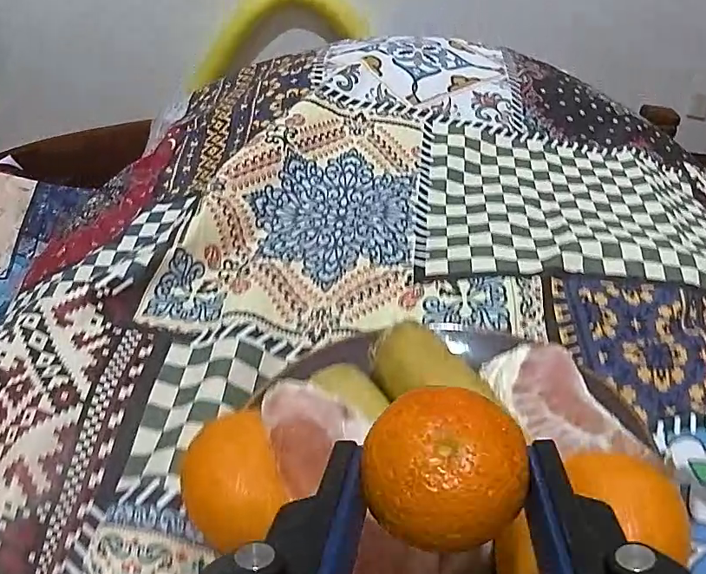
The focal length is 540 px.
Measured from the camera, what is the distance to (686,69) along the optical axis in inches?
51.31

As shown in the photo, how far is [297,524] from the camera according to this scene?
8.9 cm

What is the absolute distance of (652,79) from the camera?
4.394 ft

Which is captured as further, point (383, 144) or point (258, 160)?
point (383, 144)

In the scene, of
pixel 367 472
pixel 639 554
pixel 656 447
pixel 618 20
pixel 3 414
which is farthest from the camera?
pixel 618 20

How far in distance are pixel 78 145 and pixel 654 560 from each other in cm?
87.4

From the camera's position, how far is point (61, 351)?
10.40 inches

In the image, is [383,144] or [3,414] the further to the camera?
[383,144]

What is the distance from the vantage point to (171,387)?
0.260 metres

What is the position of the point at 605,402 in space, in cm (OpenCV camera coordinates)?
(11.9, 5.5, 22.9)

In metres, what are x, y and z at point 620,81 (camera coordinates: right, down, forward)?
(0.760, -0.627, 1.350)

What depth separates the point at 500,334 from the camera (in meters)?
0.279

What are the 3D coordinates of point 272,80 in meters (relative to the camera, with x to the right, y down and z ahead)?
(-0.088, -0.211, 0.517)

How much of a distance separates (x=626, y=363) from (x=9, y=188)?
85.9 centimetres

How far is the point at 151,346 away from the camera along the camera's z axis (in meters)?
0.281

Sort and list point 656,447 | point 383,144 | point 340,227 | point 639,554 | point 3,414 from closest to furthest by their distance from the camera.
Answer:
point 639,554 < point 656,447 < point 3,414 < point 340,227 < point 383,144

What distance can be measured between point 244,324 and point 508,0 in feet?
4.128

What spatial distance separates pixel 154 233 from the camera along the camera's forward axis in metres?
0.400

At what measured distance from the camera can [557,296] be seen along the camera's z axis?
303 mm

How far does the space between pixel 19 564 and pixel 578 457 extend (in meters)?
0.231

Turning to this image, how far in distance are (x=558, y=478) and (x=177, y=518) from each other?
0.163 meters

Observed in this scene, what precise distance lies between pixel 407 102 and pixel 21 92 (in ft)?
4.380

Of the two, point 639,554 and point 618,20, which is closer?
point 639,554
